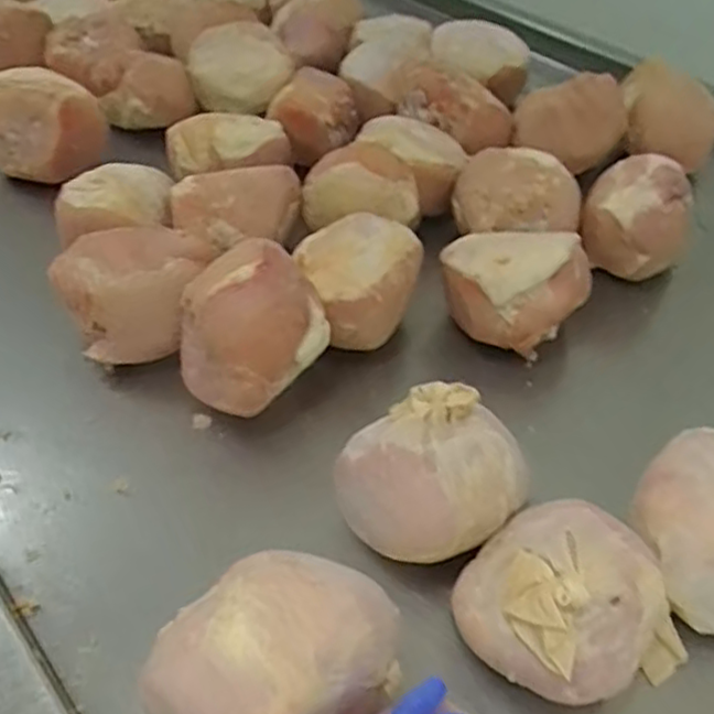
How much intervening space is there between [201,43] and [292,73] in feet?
0.42

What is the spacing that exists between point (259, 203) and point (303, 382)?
0.18m

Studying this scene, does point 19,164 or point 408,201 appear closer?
point 408,201

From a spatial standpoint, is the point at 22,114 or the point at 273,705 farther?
the point at 22,114

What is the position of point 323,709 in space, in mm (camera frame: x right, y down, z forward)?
(-17, 175, 376)

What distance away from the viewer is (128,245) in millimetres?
639

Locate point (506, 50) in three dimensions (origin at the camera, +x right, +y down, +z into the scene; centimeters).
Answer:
(19.1, -39.2, 97.5)

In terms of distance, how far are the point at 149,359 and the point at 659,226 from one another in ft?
1.60

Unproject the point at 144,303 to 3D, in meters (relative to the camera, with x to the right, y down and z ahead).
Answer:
(-0.176, -0.044, 0.631)

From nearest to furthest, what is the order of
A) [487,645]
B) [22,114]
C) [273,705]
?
[273,705], [487,645], [22,114]

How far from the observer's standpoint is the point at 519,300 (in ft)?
2.17

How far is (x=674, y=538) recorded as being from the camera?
0.49m

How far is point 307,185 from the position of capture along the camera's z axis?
30.02 inches

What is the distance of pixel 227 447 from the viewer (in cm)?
62.5

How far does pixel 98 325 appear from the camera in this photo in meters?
0.63

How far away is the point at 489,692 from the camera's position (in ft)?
1.61

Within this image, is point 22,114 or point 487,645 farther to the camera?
point 22,114

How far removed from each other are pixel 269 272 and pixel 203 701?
310 mm

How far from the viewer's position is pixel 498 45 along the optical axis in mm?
973

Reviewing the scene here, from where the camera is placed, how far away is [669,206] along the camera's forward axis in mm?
722

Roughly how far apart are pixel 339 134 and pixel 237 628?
0.65 metres

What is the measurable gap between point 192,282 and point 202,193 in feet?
0.41

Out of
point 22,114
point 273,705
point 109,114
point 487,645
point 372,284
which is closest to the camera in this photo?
point 273,705
